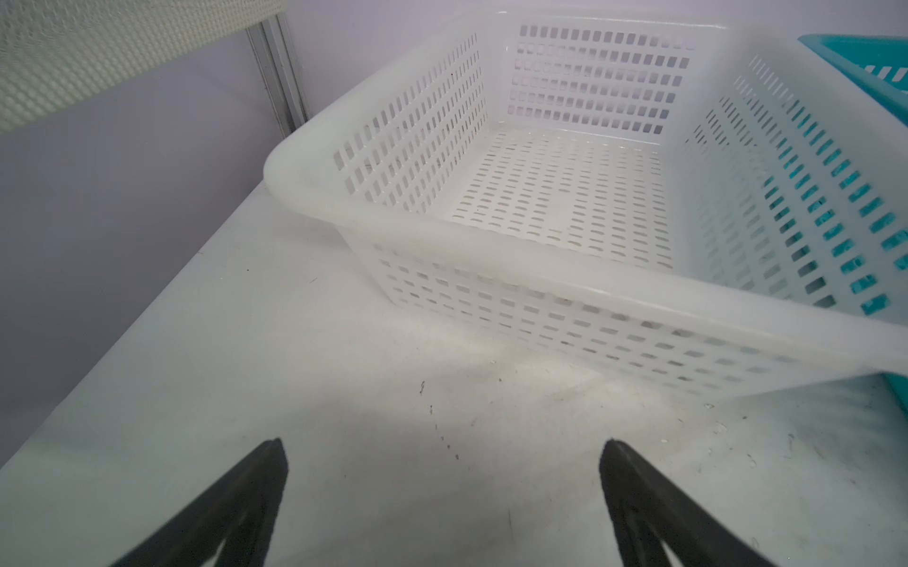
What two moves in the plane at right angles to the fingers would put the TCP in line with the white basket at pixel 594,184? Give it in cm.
right: 14.1 cm, up: 2.9 cm
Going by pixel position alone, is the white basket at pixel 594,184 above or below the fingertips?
above
